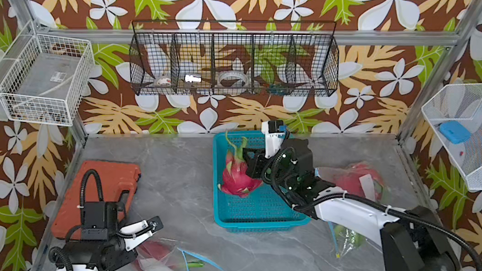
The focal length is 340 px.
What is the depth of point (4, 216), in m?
0.829
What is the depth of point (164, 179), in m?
1.108
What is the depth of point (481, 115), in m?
0.879
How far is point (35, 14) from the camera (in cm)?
91.5
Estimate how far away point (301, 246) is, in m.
0.962
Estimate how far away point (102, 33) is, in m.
0.947
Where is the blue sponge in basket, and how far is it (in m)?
(452, 129), 0.875 m
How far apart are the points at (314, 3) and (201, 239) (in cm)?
71.2
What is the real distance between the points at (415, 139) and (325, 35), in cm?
56.2
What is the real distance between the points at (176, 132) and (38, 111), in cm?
54.0
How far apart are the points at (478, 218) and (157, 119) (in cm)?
102.0
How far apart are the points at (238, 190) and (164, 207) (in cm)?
25.9
